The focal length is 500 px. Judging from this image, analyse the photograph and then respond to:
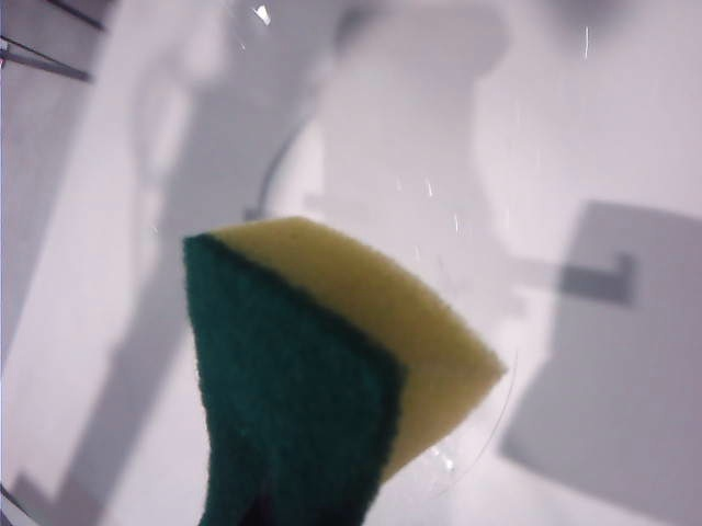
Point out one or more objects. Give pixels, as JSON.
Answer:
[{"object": "sponge", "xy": [329, 363]}]

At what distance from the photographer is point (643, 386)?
0.546ft

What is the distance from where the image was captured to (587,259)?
0.179 m

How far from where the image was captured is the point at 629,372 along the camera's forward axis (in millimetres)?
169

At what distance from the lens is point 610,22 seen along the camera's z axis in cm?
18.6

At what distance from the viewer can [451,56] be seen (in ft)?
0.705
